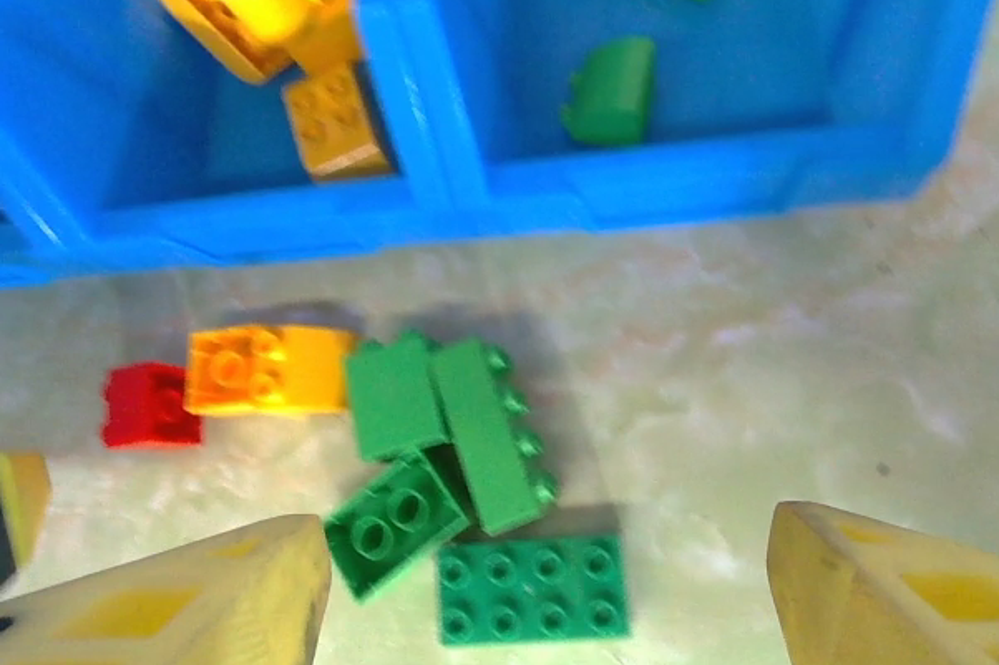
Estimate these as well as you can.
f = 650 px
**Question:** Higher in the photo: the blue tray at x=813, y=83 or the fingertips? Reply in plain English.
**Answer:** In the photo, the blue tray at x=813, y=83 appears higher than the fingertips.

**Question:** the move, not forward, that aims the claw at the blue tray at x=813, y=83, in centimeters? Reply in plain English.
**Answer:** 11.0 centimetres to the right and 3.8 centimetres up in the tool frame.

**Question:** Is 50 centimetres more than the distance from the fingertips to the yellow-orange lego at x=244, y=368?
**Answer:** yes

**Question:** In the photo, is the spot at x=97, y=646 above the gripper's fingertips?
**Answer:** No.

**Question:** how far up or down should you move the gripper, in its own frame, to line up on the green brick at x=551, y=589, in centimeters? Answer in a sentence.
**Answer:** For the arm to point straight at the green brick at x=551, y=589, its up/down shift in the gripper's own frame is 10.6 centimetres down.

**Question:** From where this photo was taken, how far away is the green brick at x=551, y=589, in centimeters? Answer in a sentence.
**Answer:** I'd say 21.0 centimetres.

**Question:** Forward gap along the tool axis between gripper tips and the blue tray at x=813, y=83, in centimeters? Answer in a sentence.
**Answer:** It's 20.0 centimetres.

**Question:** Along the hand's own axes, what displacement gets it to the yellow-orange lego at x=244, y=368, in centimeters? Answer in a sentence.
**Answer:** The fingertips will meet the yellow-orange lego at x=244, y=368 after a gripper-frame move of 11.7 centimetres to the left, 6.3 centimetres down and 14.8 centimetres forward.

